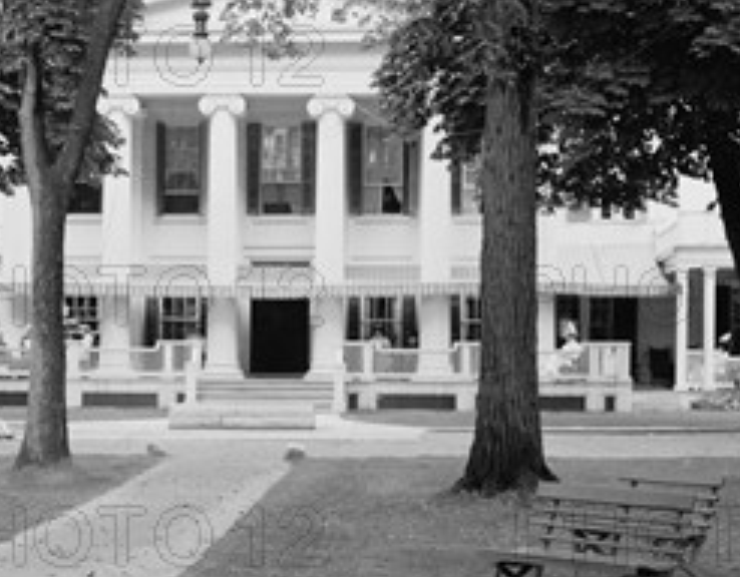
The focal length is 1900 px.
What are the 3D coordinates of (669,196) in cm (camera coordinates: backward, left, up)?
(-3830, -590, 183)

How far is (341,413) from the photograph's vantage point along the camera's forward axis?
43.3m

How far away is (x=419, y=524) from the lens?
62.7ft

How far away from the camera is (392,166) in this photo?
53617 mm

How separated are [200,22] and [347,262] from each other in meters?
25.6

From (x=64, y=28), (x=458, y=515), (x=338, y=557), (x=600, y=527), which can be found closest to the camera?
(x=600, y=527)

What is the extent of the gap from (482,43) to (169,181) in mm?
33380

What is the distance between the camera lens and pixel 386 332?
53.1 metres

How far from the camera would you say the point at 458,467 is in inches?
1050

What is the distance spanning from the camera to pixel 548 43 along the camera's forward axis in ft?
87.6

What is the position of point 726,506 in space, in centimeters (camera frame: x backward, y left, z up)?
(-2191, -399, -245)

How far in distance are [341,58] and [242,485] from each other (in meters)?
28.5

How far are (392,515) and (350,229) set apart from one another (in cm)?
3337

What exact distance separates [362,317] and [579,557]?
4043 centimetres

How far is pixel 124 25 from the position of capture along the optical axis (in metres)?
29.5

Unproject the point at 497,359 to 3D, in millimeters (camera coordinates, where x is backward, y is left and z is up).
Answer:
(-21365, -1410, -782)

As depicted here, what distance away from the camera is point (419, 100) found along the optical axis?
31.0 m

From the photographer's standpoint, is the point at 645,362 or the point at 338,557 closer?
the point at 338,557

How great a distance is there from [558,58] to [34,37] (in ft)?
28.4

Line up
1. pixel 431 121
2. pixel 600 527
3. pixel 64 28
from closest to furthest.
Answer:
pixel 600 527 → pixel 64 28 → pixel 431 121

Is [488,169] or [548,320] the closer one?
[488,169]

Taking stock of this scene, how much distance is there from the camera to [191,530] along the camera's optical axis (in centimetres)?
1866

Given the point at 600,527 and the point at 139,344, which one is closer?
the point at 600,527
